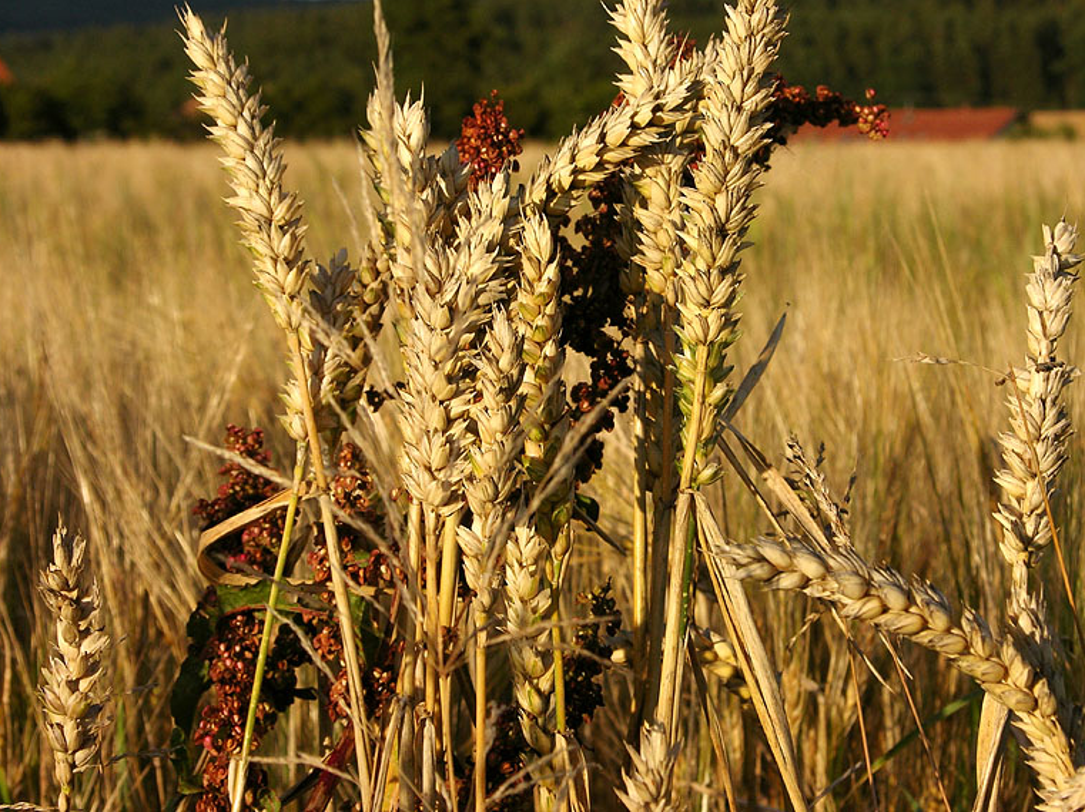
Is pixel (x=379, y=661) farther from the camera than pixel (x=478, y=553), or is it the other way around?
pixel (x=379, y=661)
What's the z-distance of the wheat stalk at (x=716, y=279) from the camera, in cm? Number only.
36.4
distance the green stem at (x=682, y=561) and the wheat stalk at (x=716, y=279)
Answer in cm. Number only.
6.4
